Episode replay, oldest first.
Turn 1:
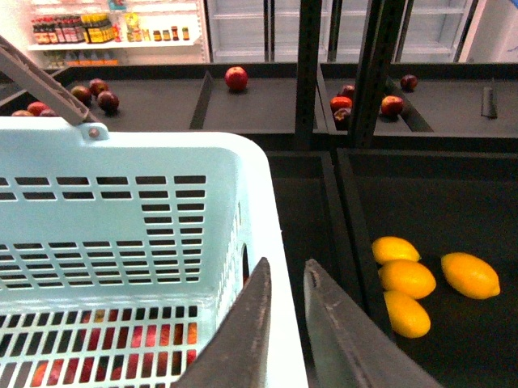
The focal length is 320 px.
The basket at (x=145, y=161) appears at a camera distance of 234 mm.
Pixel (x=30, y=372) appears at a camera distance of 301 mm.
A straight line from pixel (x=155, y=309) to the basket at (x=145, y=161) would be 190 mm long.
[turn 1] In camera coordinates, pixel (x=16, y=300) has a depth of 337 mm.
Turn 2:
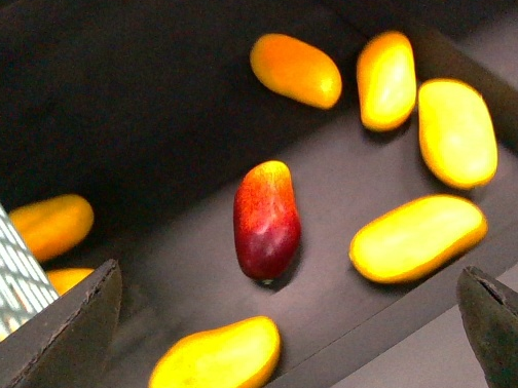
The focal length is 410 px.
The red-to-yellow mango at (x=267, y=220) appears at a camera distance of 362 mm.
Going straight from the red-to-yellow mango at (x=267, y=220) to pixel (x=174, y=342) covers 140 mm.
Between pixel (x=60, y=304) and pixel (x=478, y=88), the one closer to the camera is pixel (x=60, y=304).
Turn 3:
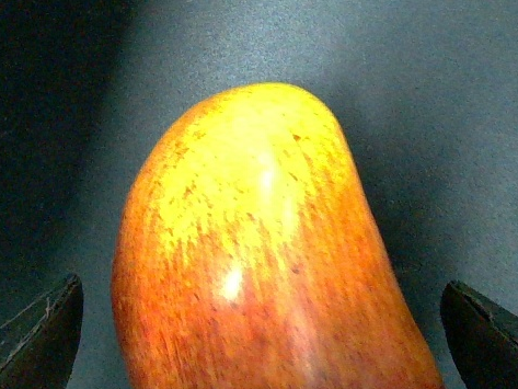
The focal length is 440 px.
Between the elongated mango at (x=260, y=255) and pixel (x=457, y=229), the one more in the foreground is the elongated mango at (x=260, y=255).
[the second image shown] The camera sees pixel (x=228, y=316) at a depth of 375 mm.
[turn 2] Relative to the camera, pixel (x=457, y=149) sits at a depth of 363 mm.
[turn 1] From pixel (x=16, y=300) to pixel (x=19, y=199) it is 159 mm.
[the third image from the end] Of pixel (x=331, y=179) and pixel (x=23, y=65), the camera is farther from pixel (x=331, y=179).
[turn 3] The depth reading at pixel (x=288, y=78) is 118 mm.
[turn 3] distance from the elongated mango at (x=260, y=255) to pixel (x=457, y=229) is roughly 70 mm
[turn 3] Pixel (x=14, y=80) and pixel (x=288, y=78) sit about 84 mm from each other.
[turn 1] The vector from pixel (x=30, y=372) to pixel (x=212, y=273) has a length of 191 mm.
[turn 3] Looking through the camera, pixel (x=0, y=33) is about 128 mm away.
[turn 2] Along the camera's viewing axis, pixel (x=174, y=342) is 372 mm out.
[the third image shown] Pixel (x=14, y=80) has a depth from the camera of 129 mm.
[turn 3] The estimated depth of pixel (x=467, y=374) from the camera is 94 mm.
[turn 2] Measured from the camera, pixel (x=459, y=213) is 340 mm away.
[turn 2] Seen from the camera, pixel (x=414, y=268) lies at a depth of 330 mm.
